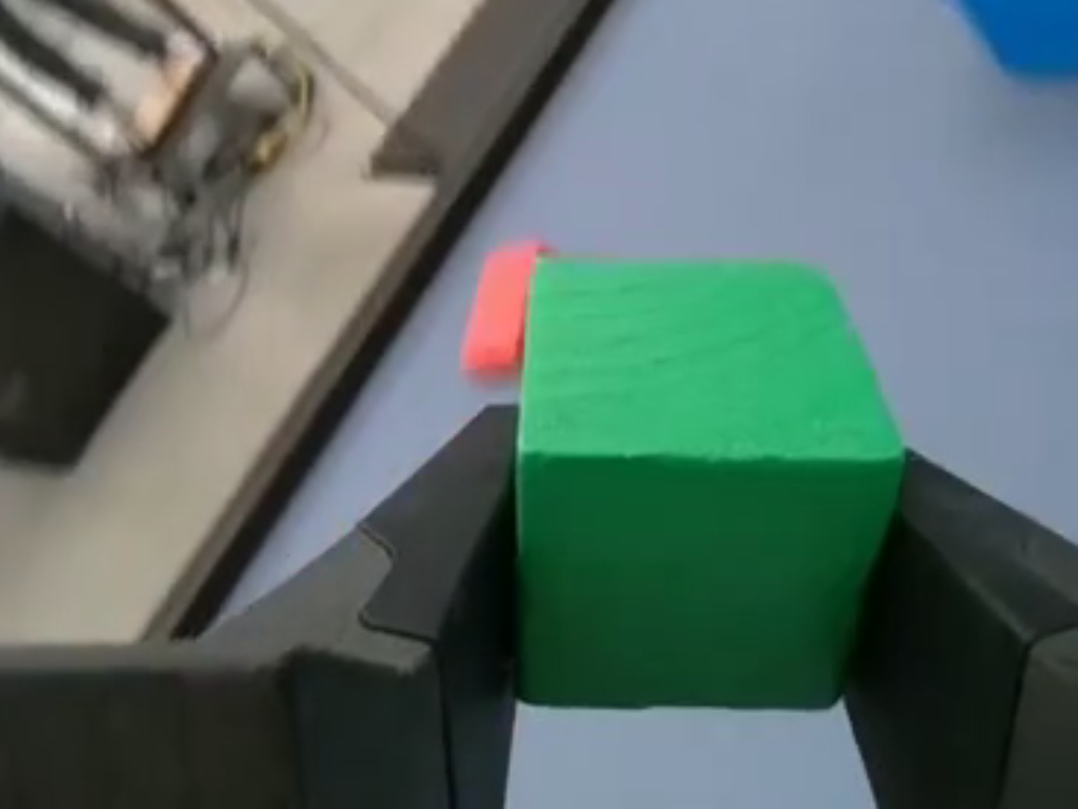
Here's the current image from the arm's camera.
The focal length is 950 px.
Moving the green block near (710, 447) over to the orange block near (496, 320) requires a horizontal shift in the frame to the left.
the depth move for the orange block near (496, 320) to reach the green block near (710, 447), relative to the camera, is closer
